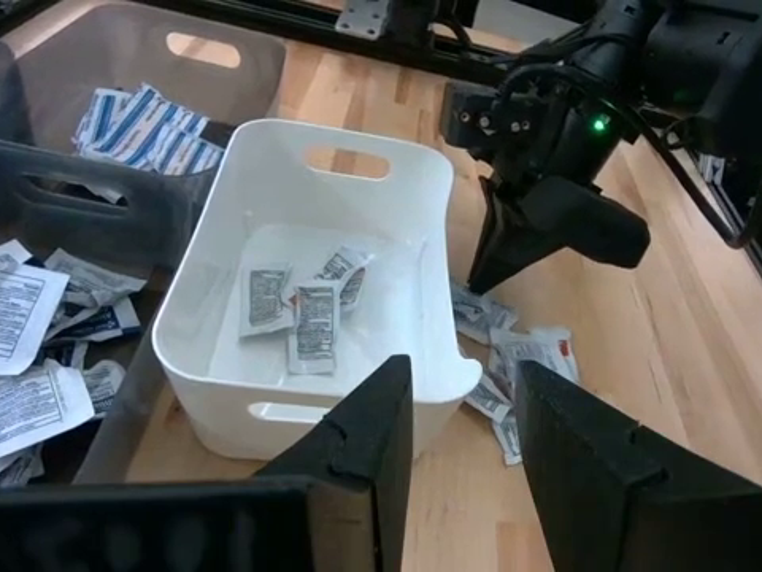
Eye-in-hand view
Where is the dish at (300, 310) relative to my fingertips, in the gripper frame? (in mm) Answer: 85 to the left, 62 down, 193 forward
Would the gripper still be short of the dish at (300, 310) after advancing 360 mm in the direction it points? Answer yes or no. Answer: no
